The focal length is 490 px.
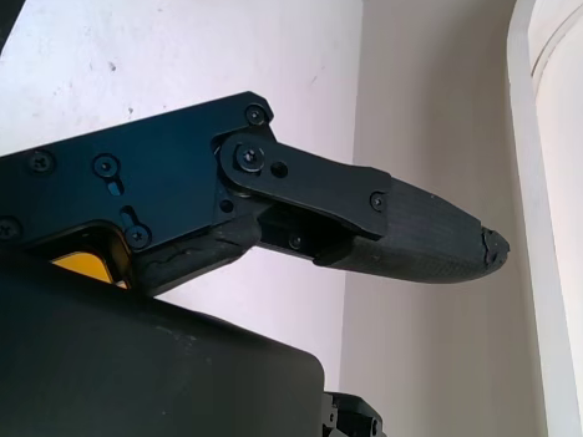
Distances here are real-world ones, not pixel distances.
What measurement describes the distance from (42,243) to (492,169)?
3.005ft

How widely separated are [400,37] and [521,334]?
2.027 feet

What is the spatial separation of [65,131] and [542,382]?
61.7cm

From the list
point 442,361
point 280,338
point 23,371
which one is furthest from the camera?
point 442,361

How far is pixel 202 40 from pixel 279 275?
233mm

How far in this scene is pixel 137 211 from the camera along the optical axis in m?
0.081

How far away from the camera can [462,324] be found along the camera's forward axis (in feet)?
2.309

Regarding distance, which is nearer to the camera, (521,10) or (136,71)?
(136,71)

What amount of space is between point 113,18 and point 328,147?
0.428 m

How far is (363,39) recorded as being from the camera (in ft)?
3.210

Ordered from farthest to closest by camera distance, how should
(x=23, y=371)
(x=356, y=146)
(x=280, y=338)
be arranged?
(x=356, y=146), (x=280, y=338), (x=23, y=371)

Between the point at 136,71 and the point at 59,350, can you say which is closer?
the point at 59,350

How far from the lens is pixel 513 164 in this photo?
0.767 meters

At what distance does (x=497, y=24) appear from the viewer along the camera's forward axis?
1.015 meters

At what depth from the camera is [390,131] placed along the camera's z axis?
0.915 metres

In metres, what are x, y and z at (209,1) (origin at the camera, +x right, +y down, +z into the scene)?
(-0.065, -0.172, 0.394)

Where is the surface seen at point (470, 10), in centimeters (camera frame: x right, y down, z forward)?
(37.0, -43.0, 103.1)

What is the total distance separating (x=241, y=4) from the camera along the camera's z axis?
17.70 inches

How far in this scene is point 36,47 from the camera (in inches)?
9.11

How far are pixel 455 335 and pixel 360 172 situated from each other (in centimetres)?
66.1

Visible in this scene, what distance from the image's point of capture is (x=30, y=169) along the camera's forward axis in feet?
0.245

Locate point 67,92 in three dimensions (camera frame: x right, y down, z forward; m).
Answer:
(-0.113, -0.064, 0.247)

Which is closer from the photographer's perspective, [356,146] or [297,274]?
[297,274]
